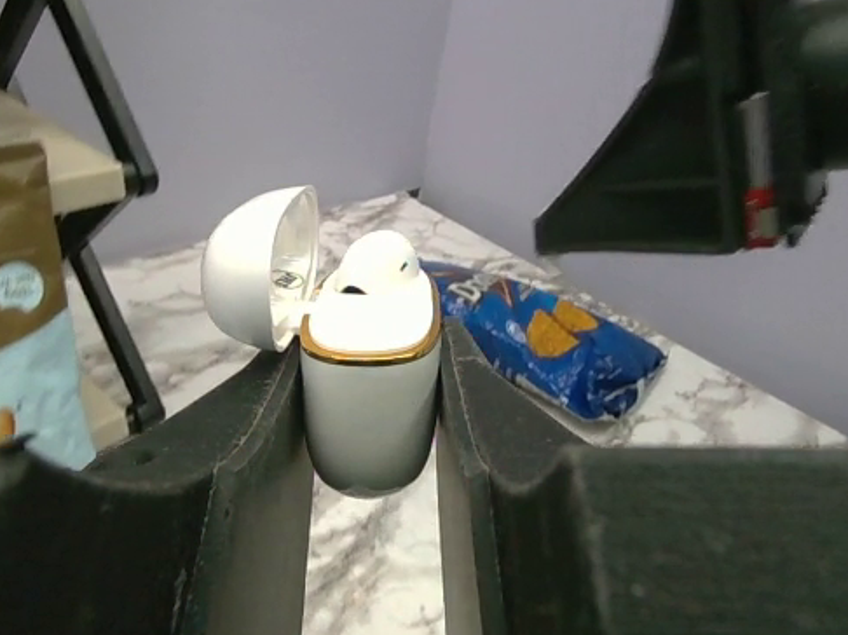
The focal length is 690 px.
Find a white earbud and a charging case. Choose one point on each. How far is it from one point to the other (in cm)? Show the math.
White earbud: pixel (381, 260), depth: about 13.0 cm
Charging case: pixel (370, 348), depth: about 10.6 cm
Difference across the image: about 1.3 cm
Depth difference = 13.0 - 10.6 = 2.4 cm
Total distance = sqrt(difference across the image^2 + depth difference^2) = sqrt(1.3^2 + 2.4^2) = 2.7 cm
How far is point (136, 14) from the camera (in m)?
0.66
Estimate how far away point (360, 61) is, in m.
0.89
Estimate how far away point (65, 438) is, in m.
0.38
